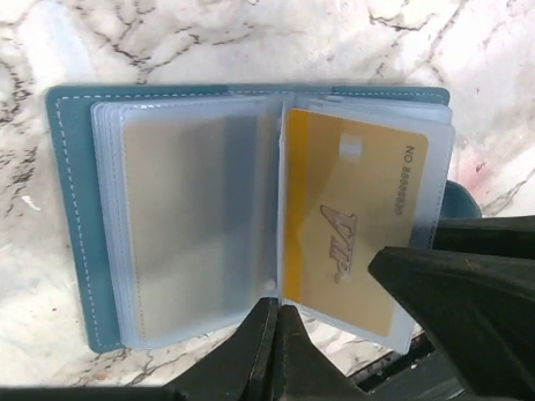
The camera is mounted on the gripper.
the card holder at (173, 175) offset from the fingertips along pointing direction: 4.3 cm
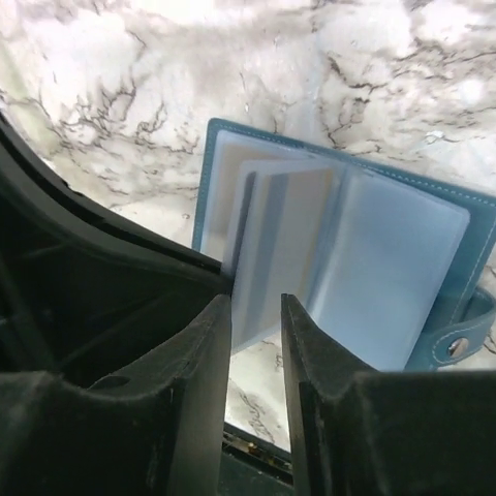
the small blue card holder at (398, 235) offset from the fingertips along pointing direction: 4.5 cm
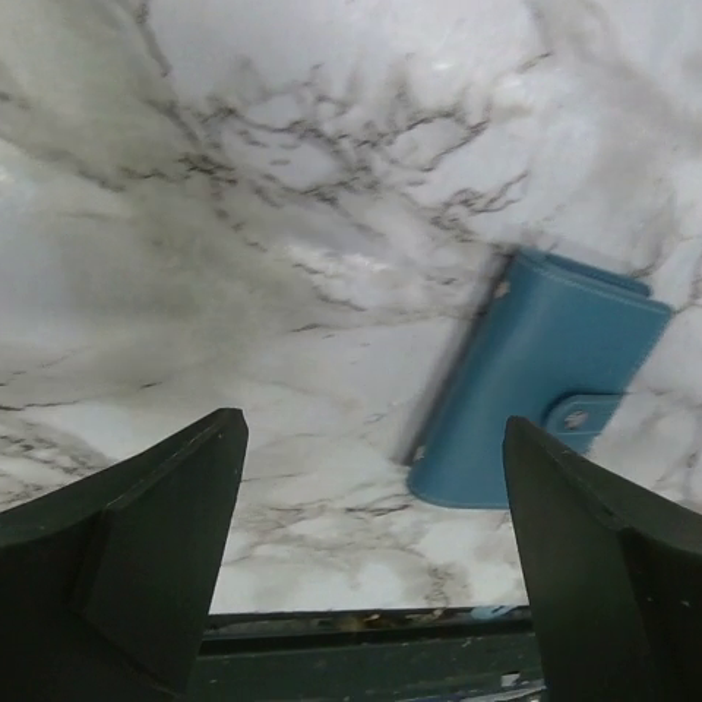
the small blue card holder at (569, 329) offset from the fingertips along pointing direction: 5.8 cm
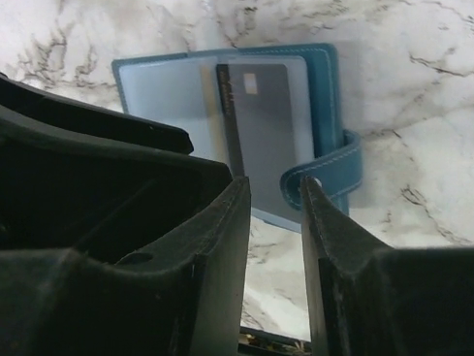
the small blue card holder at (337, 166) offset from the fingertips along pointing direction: 1.8 cm
